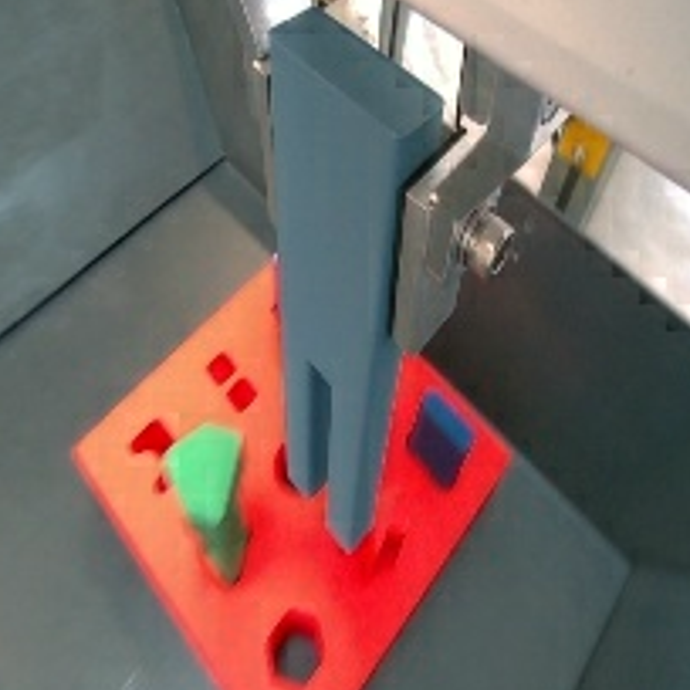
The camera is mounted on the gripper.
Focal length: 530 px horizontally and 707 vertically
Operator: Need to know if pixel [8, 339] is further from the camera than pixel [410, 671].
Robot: Yes
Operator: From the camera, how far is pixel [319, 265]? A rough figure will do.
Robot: 14 cm
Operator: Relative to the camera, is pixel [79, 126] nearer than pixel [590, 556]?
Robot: No
